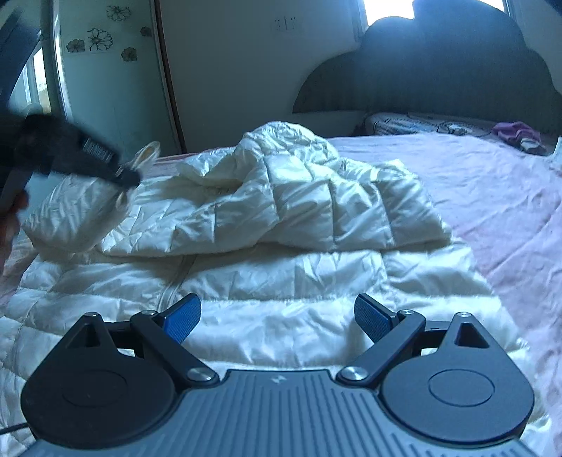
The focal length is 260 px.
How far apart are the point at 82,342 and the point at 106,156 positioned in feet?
0.43

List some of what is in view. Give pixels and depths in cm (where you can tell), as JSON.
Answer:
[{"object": "purple cloth", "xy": [516, 132]}, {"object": "dark padded headboard", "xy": [439, 70], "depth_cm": 99.8}, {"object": "flower-patterned wardrobe door", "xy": [105, 88], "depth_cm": 86.9}, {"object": "cream quilted puffer jacket", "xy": [281, 197], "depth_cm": 23.4}, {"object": "pink bedsheet", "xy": [492, 197], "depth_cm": 28.9}]

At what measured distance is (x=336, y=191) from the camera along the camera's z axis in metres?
0.25

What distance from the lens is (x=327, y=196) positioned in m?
0.23

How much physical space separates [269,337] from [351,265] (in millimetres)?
87

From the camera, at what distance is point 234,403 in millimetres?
48

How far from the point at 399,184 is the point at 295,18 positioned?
1351mm

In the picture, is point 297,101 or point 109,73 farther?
point 297,101

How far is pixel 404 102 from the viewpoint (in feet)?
3.77

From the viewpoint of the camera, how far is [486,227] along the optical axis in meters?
0.23

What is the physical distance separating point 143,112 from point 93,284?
1.31 m

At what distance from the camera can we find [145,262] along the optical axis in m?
0.24

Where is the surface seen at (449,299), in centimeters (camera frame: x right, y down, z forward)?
(11.9, 4.5, 15.3)

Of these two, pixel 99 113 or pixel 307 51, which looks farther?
pixel 307 51

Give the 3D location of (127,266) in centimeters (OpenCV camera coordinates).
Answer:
(-14.9, 3.0, 22.4)

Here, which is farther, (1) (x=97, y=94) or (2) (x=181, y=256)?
(1) (x=97, y=94)

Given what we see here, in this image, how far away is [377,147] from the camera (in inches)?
20.28

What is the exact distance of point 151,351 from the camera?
0.222 ft
